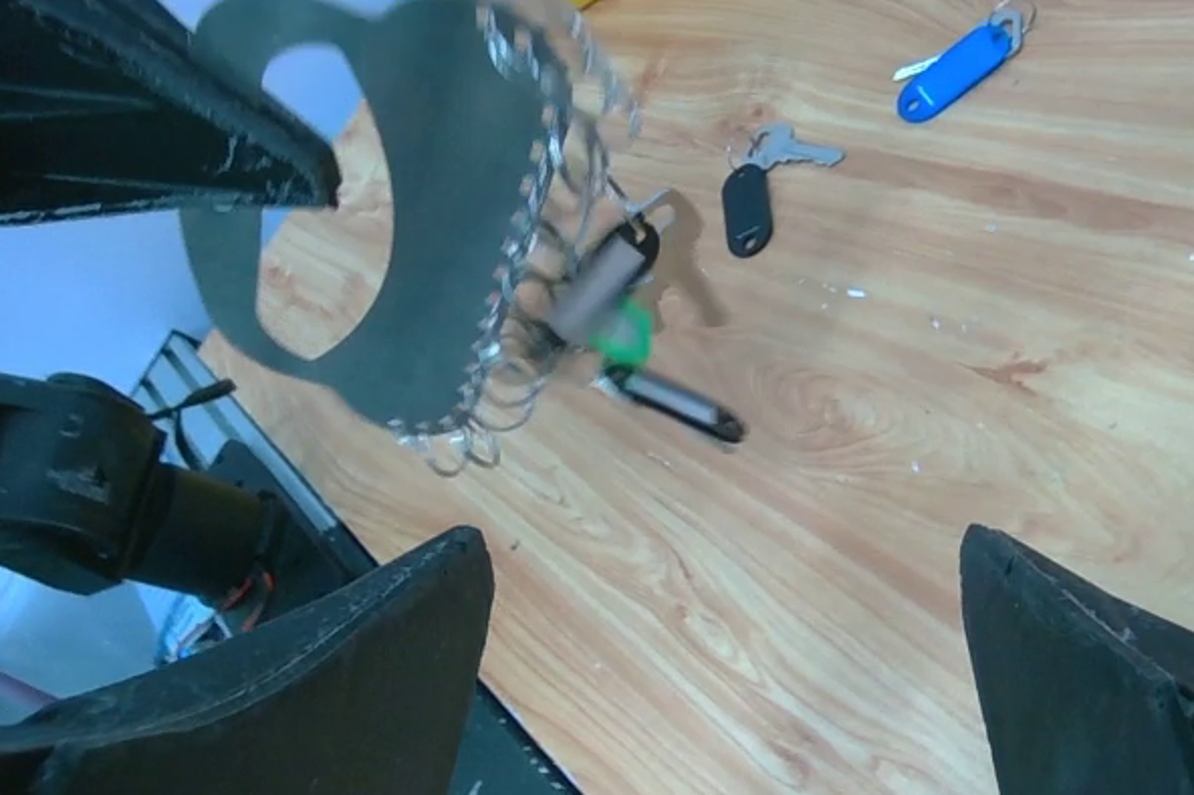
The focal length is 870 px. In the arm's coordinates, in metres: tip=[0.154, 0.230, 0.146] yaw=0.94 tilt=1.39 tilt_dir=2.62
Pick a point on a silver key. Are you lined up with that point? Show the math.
Silver key: pixel (779, 150)
Where the gripper would land if lowered vertically: (958, 695)
Error right in the picture ~ -0.049 m
Error up in the picture ~ 0.240 m
Picture right, in the arm's axes = (cos(yaw), sin(yaw)) = (cos(0.94), sin(0.94)) = (0.590, 0.808)
Picture up, in the arm's axes = (-sin(yaw), cos(yaw)) = (-0.808, 0.590)
Move = error right * picture right + error up * picture up = -0.049 * (0.590, 0.808) + 0.240 * (-0.808, 0.590) = (-0.223, 0.102) m
Goal = tip + move = (0.154, 0.230) + (-0.223, 0.102) = (-0.069, 0.332) m
Distance to move = sqrt((-0.223)**2 + 0.102**2) = 0.245 m
Lined up (within 0.02 m)? 0.245 >= 0.02, so no
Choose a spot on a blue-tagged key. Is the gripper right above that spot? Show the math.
Blue-tagged key: pixel (981, 51)
Where the gripper would land if lowered vertically: (958, 695)
Error right in the picture ~ 0.043 m
Error up in the picture ~ 0.239 m
Picture right, in the arm's axes = (cos(yaw), sin(yaw)) = (cos(0.94), sin(0.94)) = (0.590, 0.808)
Picture up, in the arm's axes = (-sin(yaw), cos(yaw)) = (-0.808, 0.590)
Move = error right * picture right + error up * picture up = 0.043 * (0.590, 0.808) + 0.239 * (-0.808, 0.590) = (-0.168, 0.176) m
Goal = tip + move = (0.154, 0.230) + (-0.168, 0.176) = (-0.014, 0.406) m
Distance to move = sqrt((-0.168)**2 + 0.176**2) = 0.243 m
Lined up (within 0.02 m)? 0.243 >= 0.02, so no
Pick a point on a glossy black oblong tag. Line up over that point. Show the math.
Glossy black oblong tag: pixel (749, 220)
Where the gripper would land if lowered vertically: (958, 695)
Error right in the picture ~ -0.064 m
Error up in the picture ~ 0.206 m
Picture right, in the arm's axes = (cos(yaw), sin(yaw)) = (cos(0.94), sin(0.94)) = (0.590, 0.808)
Picture up, in the arm's axes = (-sin(yaw), cos(yaw)) = (-0.808, 0.590)
Move = error right * picture right + error up * picture up = -0.064 * (0.590, 0.808) + 0.206 * (-0.808, 0.590) = (-0.204, 0.070) m
Goal = tip + move = (0.154, 0.230) + (-0.204, 0.070) = (-0.050, 0.300) m
Distance to move = sqrt((-0.204)**2 + 0.070**2) = 0.216 m
Lined up before moving (within 0.02 m)? 0.216 >= 0.02, so no
